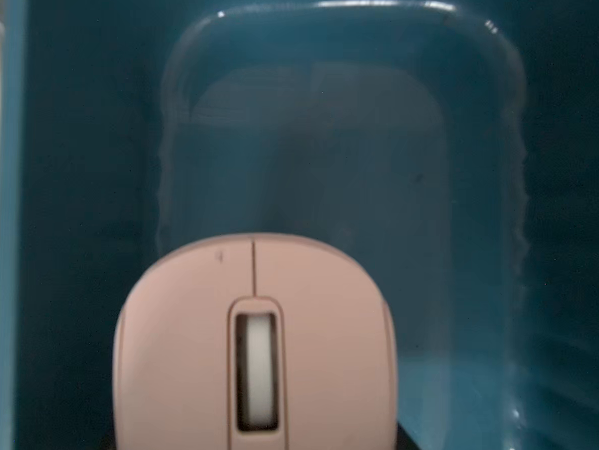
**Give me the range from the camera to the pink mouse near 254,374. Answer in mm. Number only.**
67

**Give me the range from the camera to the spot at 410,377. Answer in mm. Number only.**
136

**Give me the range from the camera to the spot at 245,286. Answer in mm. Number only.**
67

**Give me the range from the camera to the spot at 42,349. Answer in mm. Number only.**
73

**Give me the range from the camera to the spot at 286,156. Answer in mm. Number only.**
131

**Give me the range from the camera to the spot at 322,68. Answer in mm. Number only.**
130

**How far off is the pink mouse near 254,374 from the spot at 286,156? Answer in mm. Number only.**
82

